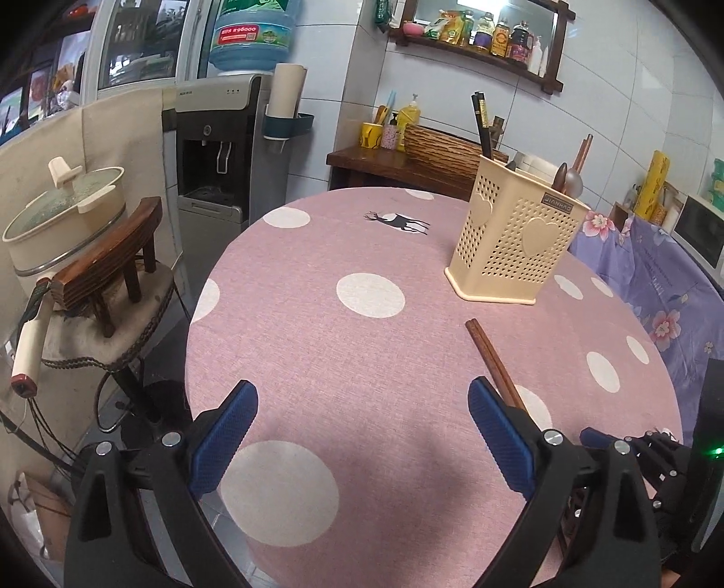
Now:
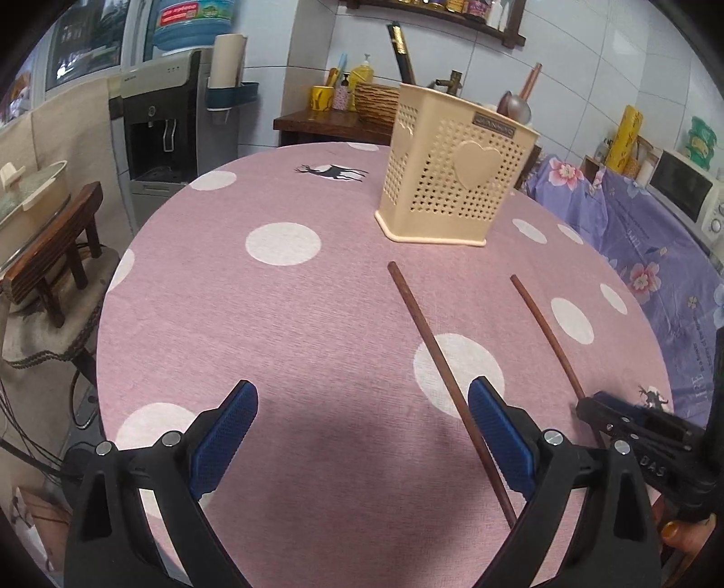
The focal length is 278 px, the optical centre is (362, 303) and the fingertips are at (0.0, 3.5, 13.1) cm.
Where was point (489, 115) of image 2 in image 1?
[555, 195]
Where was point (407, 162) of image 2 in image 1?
[485, 232]
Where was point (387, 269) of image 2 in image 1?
[464, 327]
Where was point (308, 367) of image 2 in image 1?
[410, 411]
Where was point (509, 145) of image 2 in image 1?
[566, 220]
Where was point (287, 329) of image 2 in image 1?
[389, 378]
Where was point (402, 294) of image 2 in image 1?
[480, 351]
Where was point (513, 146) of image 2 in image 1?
[569, 220]
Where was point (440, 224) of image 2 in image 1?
[503, 286]
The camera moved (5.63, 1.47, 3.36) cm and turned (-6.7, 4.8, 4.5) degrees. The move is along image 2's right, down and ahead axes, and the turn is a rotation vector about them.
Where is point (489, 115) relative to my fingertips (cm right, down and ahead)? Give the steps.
In image 1: (555, 195)
Lens distortion: too large to triangulate
Estimated depth ≈ 18.3 cm
Right of the camera ≈ 11.1 cm
Down from the camera ≈ -16.5 cm
From the fingertips = (right, down, depth) - fingertips = (11.1, -16.5, 18.3) - (0.0, 3.5, 13.1) = (11.1, -20.0, 5.2) cm
Between the fingers? no
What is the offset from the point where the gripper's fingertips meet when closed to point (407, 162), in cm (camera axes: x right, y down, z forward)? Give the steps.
In image 1: (485, 232)
Lens distortion: too large to triangulate
Estimated depth ≈ 22.2 cm
Right of the camera ≈ 4.0 cm
Down from the camera ≈ -12.6 cm
From the fingertips = (right, down, depth) - fingertips = (4.0, -12.6, 22.2) - (0.0, 3.5, 13.1) = (4.0, -16.1, 9.1) cm
Between the fingers? no
